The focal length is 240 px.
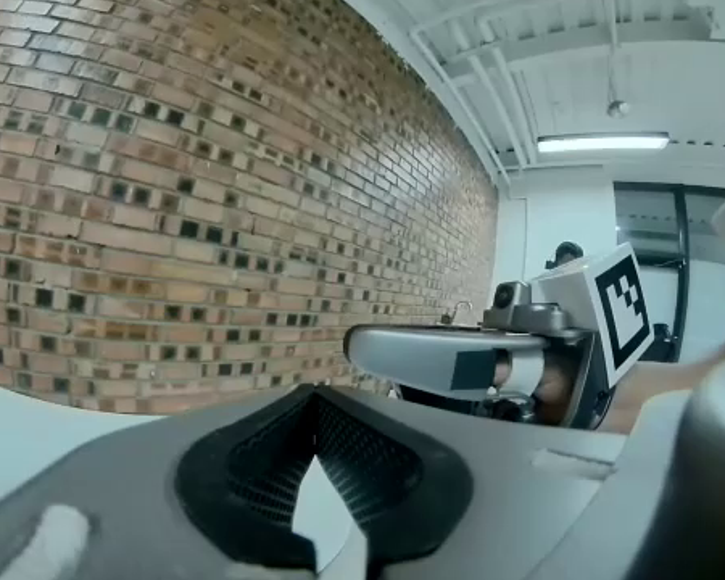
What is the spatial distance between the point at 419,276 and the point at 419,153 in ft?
2.39

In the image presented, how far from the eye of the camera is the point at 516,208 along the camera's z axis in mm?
2661

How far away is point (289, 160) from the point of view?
28.47 inches

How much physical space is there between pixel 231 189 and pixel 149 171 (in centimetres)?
23.5

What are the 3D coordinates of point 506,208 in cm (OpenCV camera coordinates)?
(176.1, -93.0, 273.0)

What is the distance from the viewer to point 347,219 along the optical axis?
3.174 feet

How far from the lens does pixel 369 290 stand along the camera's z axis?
1143 millimetres

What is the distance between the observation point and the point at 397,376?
0.11 meters

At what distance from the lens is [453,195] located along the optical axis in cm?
174.5

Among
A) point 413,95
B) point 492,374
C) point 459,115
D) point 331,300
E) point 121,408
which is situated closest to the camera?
point 492,374

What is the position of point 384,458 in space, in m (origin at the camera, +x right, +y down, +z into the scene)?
(0.009, 0.052, 0.070)

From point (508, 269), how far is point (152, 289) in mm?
3185

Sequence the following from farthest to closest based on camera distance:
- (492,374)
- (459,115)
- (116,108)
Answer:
1. (459,115)
2. (116,108)
3. (492,374)

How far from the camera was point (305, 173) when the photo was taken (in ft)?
2.56

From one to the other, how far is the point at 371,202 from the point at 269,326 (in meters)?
0.69

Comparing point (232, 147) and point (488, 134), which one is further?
point (488, 134)

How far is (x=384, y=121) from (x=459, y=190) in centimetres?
101.8

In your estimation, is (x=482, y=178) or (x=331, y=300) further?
(x=482, y=178)

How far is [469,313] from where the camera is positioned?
233.5 centimetres

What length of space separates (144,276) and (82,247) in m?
0.17

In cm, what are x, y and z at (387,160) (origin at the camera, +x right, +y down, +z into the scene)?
(14.1, -63.0, 111.2)

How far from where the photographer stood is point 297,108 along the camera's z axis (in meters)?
0.71

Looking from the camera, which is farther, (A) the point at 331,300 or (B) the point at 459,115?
(B) the point at 459,115
